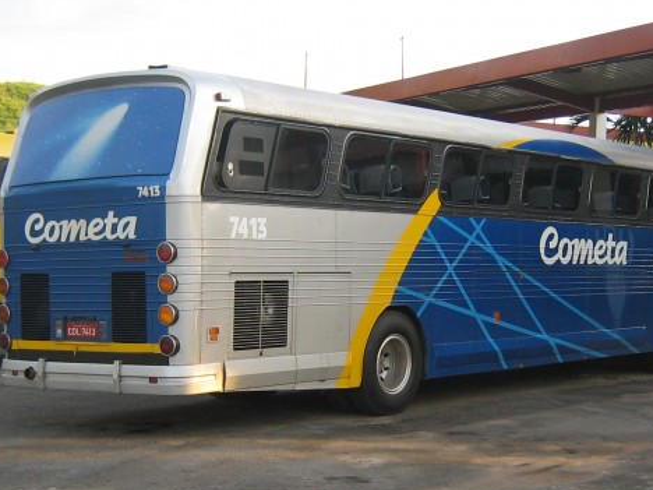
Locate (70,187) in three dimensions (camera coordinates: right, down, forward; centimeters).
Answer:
(-226, -50, 970)

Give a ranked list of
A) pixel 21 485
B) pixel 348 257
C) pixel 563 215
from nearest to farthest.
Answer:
pixel 21 485
pixel 348 257
pixel 563 215

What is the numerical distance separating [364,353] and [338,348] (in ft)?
1.30

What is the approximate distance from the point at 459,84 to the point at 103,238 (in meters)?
14.0

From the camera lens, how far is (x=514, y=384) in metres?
13.9

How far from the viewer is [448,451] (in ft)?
29.5

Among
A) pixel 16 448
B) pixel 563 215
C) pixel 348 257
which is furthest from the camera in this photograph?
pixel 563 215

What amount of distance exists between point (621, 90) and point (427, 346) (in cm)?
1256

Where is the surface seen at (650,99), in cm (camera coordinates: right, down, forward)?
(659, -295, 2269)

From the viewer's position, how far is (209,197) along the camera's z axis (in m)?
9.19

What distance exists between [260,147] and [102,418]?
10.3 feet

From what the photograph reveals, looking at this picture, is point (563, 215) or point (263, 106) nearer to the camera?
point (263, 106)

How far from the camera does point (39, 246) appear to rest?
995cm

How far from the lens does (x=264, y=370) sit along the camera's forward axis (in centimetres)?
960

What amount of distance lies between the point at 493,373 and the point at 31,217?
24.1 ft

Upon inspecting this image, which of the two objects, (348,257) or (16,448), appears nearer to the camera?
(16,448)

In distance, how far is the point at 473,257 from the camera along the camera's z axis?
39.5 ft

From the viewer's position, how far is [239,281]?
9.45 metres

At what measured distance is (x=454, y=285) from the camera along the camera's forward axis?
1173cm

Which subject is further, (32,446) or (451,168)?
(451,168)

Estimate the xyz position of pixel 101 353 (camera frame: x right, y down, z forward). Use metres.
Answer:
(-1.92, 0.93, 9.41)

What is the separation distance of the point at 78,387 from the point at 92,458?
1074mm

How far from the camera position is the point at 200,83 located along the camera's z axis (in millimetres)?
9252
